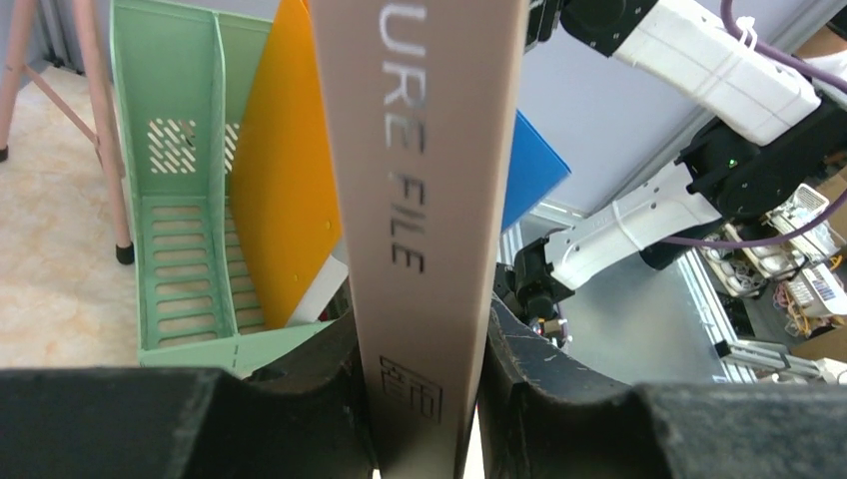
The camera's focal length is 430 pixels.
How far are the fingers' ends from the pink tripod (centimeters)? Answer: 44.3 centimeters
